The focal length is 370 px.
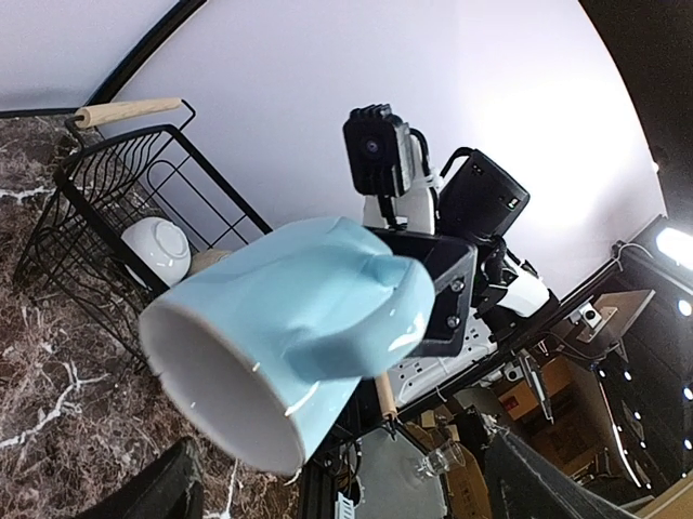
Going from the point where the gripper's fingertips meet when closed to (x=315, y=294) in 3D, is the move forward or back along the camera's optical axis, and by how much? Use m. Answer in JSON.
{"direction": "forward", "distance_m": 0.033}

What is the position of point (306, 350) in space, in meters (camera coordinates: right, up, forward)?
(-0.009, -0.025, 0.103)

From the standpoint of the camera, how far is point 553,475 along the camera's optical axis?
63 mm

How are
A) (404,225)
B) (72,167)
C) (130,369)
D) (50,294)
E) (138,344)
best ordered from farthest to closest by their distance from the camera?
(138,344) > (130,369) > (50,294) > (72,167) > (404,225)

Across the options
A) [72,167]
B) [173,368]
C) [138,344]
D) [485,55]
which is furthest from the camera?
[485,55]

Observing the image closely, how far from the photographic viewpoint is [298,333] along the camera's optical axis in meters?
0.111

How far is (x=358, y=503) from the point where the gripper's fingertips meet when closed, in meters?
0.588

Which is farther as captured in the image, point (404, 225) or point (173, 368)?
point (404, 225)

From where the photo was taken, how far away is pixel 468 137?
0.647 m

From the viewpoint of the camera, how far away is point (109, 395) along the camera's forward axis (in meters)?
0.325

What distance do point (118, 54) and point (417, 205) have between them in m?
0.677

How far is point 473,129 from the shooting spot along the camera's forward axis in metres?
0.640

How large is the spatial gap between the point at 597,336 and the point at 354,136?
77.0 cm

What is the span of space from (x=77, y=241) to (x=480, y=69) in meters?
0.720

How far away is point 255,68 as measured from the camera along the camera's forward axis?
0.616 metres

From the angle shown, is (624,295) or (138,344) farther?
(624,295)

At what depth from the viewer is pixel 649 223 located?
679 mm

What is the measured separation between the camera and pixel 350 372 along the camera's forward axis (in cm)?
10.0

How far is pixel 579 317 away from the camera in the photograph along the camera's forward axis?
0.756 meters

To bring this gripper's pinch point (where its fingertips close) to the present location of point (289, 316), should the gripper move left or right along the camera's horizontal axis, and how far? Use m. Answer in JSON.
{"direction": "left", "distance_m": 0.017}

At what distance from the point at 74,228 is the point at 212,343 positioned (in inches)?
17.62

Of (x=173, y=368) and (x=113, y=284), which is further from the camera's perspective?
(x=113, y=284)

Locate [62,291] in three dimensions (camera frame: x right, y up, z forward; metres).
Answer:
(-0.315, -0.035, 0.344)

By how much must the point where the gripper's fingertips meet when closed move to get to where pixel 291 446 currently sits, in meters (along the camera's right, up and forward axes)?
(-0.017, -0.005, 0.016)

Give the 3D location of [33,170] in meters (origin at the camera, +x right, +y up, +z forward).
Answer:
(-0.423, 0.126, 0.385)

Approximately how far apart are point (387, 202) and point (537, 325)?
395 millimetres

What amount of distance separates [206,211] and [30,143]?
0.358 metres
